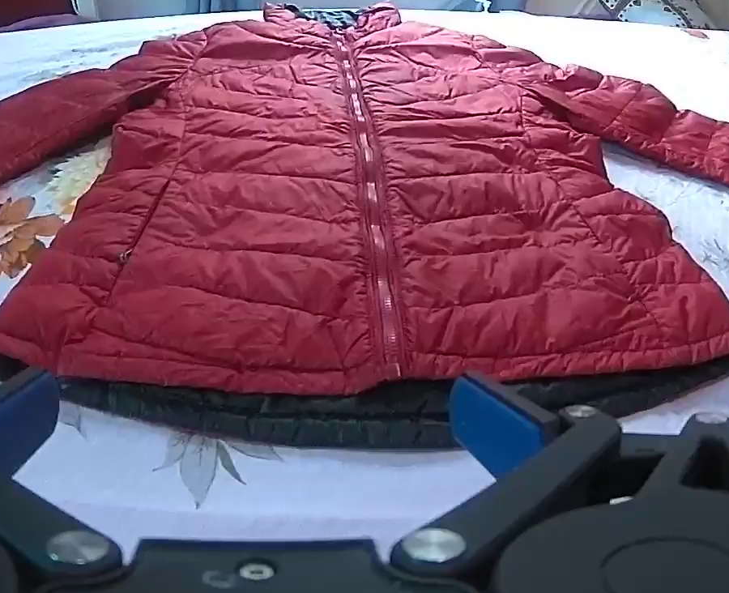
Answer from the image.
<question>How far back from the lens is the red quilted jacket at 355,210 (centimetres)? Leave out the unit.</question>
<answer>43.9</answer>
<question>Distance of point 610,366 from the lens (centimetres)? Leave out the unit.</question>
<answer>33.9</answer>
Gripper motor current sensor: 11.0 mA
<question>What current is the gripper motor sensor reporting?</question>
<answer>11.0 mA</answer>
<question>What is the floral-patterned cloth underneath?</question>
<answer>The floral-patterned cloth is under a jacket.</answer>
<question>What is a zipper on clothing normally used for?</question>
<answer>It is used to fasten and unfasten the clothing.</answer>
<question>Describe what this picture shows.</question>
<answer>A red quilted jacket with a front zipper lies spread out on a white floral cloth, with a gripper's blue-tipped fingers in the foreground.</answer>
